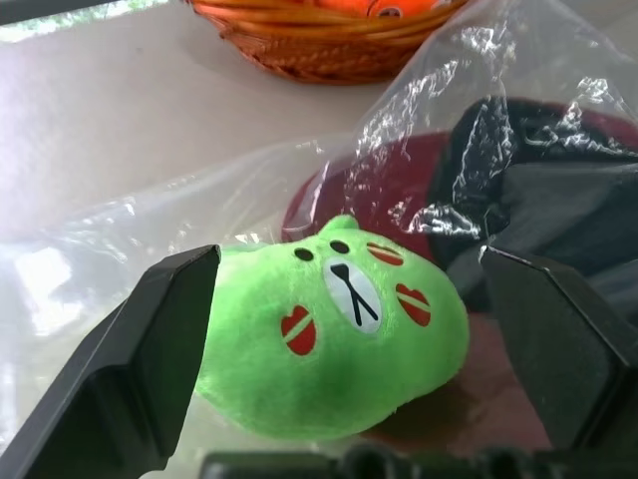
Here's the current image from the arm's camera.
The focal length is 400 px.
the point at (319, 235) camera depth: 14.1 cm
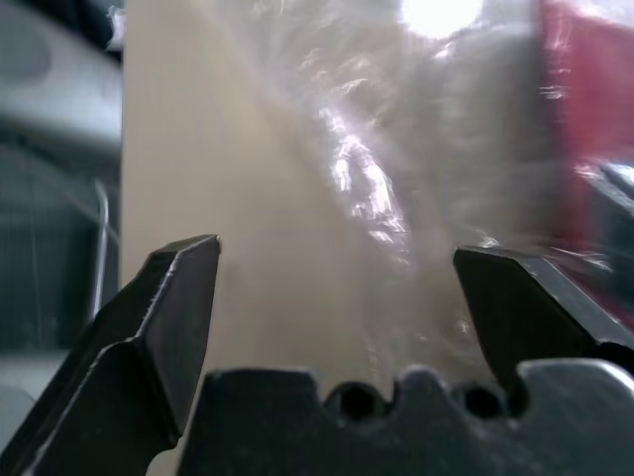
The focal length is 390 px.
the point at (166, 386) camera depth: 6.3 cm
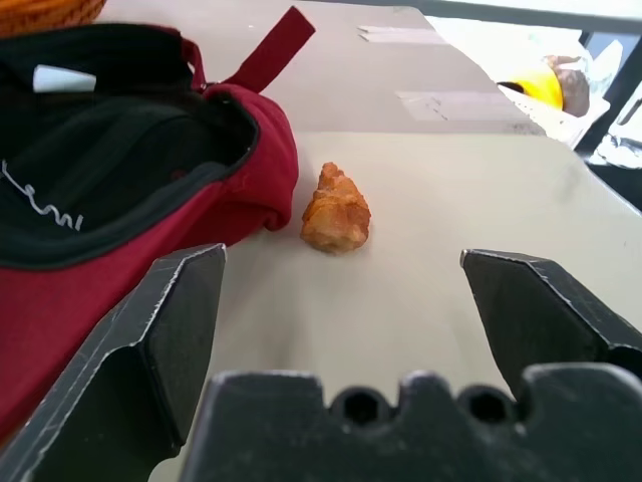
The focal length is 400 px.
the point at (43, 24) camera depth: 27.0 cm
